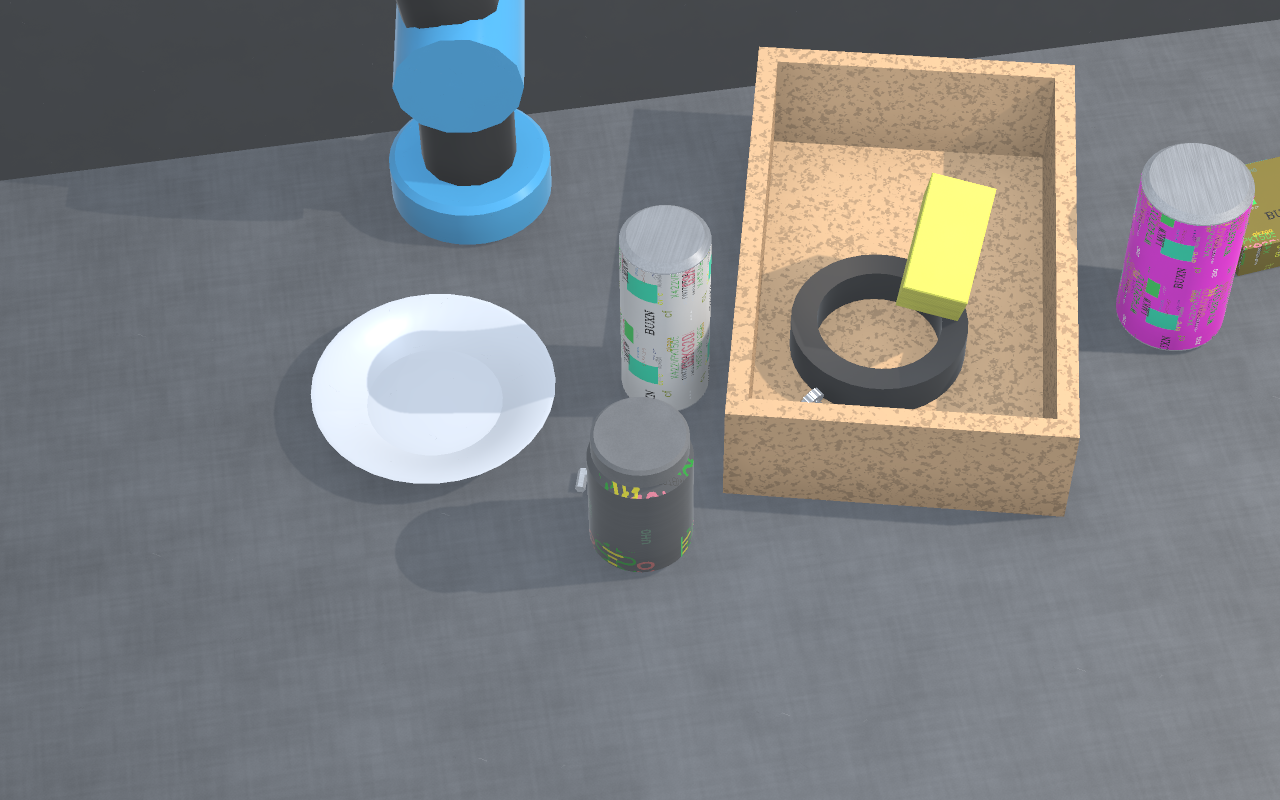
[INFO] the jar at pixel 640,484 depth from viewpoint: 1.46m
[INFO] the plate at pixel 433,388 z distance from camera: 1.61m
[INFO] camera depth of point 725,338: 1.63m
[INFO] viewer distance to the can at pixel 665,305: 1.52m
[INFO] point 1113,661 distance from lens: 1.48m
[INFO] range to point 1028,338: 1.63m
